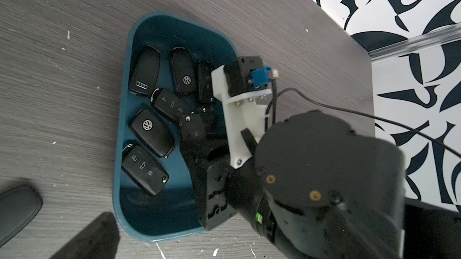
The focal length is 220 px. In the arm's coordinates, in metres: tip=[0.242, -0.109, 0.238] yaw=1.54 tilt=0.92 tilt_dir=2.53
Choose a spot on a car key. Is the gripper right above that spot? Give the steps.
Car key: at (148, 125)
Where the gripper would land: (108, 185)
Error right in the image ≈ 0.035 m
Error up in the image ≈ 0.067 m
Image right, in the arm's axes = (cos(yaw), sin(yaw)) = (cos(1.54), sin(1.54)) = (0.031, 1.000)
Image up, in the arm's axes = (-sin(yaw), cos(yaw)) = (-1.000, 0.031)
Move = error right × image right + error up × image up = 0.035 × (0.031, 1.000) + 0.067 × (-1.000, 0.031) = (-0.066, 0.037) m
Target = tip + move = (0.242, -0.109) + (-0.066, 0.037) = (0.176, -0.072) m
Length of the move = √((-0.066)² + 0.037²) = 0.076 m
Lined up (within 0.02 m)? 0.076 ≥ 0.02, so no
